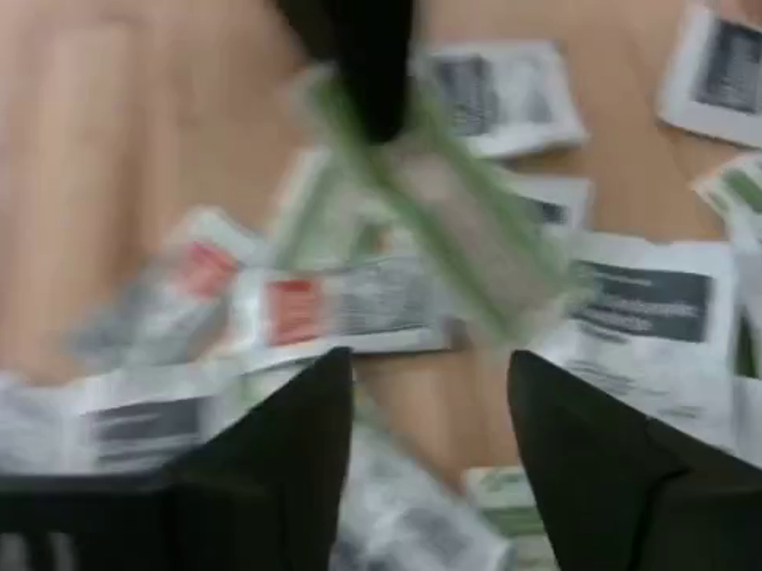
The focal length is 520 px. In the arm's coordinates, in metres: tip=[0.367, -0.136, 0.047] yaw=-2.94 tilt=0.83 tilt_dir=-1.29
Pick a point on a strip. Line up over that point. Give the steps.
Strip: pixel (478, 238)
Spot straight below the gripper: (443, 416)
Gap right in the picture ~ 0.014 m
Gap up in the picture ~ 0.051 m
Picture right, in the arm's axes = (cos(yaw), sin(yaw)) = (cos(-2.94), sin(-2.94)) = (-0.980, -0.200)
Picture up, in the arm's axes = (-sin(yaw), cos(yaw)) = (0.200, -0.980)
Move = gap right * picture right + gap up * picture up = 0.014 * (-0.980, -0.200) + 0.051 * (0.200, -0.980) = (-0.004, -0.053) m
Goal = tip + move = (0.367, -0.136) + (-0.004, -0.053) = (0.363, -0.189) m
Length of the move = sqrt((-0.004)**2 + (-0.053)**2) = 0.053 m
Lined up already (within 0.02 m)? 0.053 >= 0.02, so no
